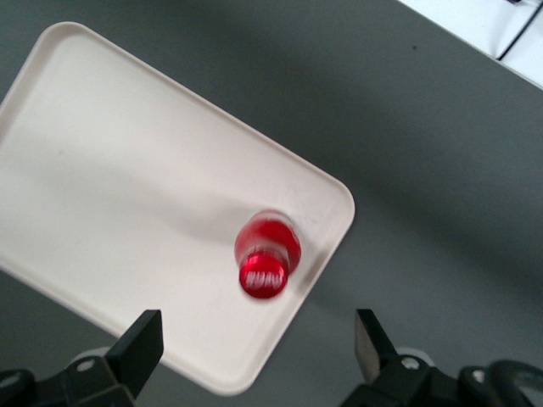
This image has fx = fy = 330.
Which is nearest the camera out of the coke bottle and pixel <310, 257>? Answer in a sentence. Of the two, the coke bottle and pixel <310, 257>, the one nearest the camera is the coke bottle.
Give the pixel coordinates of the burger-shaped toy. I don't see the burger-shaped toy anywhere in the frame.
